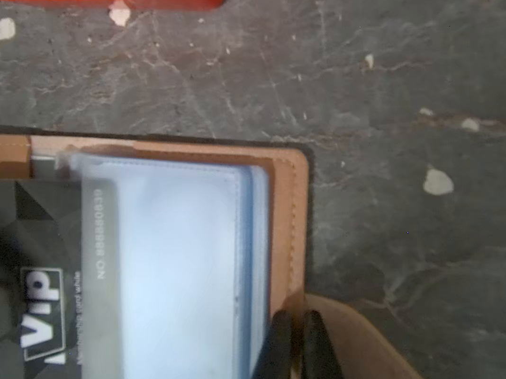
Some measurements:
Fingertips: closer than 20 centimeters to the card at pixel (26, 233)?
yes
